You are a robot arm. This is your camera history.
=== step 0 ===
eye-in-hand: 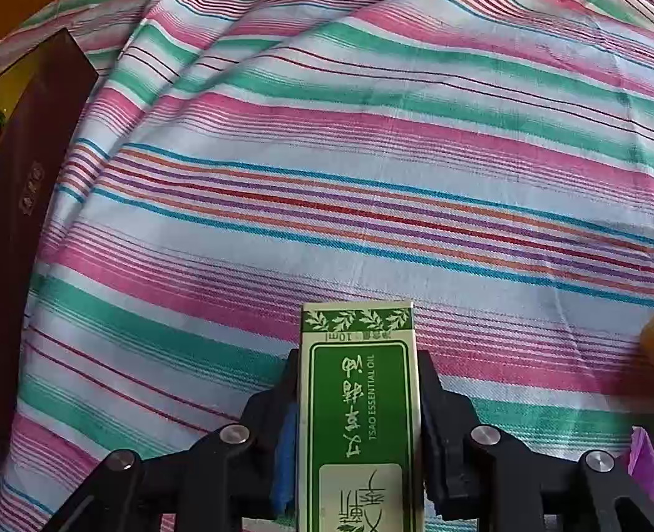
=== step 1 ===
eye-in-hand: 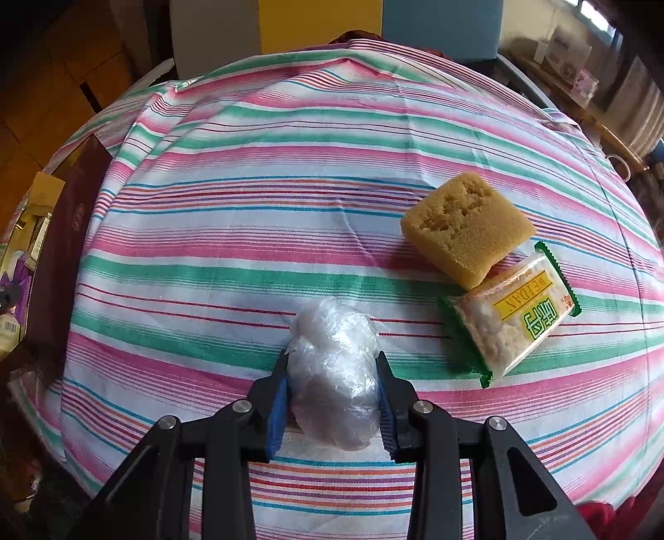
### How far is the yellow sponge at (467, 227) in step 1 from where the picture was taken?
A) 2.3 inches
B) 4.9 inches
B) 4.9 inches

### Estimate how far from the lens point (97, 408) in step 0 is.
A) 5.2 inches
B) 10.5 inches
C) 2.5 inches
A) 5.2 inches

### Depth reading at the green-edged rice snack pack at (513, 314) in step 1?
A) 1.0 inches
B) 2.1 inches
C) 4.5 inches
C) 4.5 inches

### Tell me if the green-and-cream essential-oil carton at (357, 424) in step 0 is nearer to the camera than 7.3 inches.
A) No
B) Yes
B) Yes

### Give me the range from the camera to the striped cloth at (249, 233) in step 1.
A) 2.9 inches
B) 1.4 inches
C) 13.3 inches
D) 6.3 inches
D) 6.3 inches

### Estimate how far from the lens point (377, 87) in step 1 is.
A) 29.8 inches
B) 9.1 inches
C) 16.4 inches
B) 9.1 inches

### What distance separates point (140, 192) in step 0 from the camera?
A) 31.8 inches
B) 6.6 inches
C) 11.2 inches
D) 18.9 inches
B) 6.6 inches

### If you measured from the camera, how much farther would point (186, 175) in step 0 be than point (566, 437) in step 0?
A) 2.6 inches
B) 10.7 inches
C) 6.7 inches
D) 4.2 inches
A) 2.6 inches

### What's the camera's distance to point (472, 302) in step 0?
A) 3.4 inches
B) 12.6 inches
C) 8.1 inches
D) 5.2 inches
D) 5.2 inches

